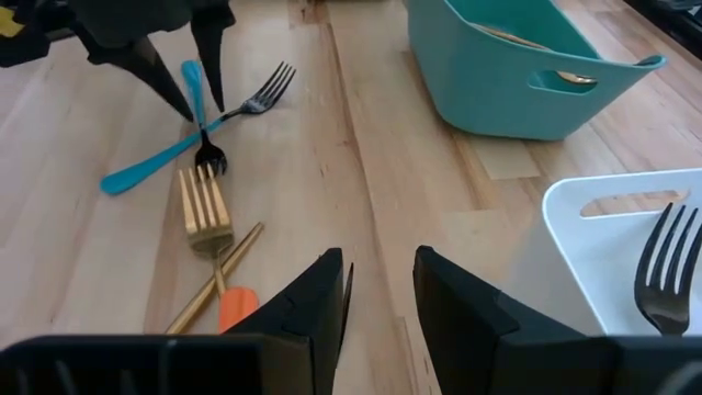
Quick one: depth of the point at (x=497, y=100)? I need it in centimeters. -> That's 25.6 centimeters.
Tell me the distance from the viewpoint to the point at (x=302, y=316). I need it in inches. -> 2.5 inches or so.
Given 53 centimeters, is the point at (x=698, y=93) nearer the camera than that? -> Yes
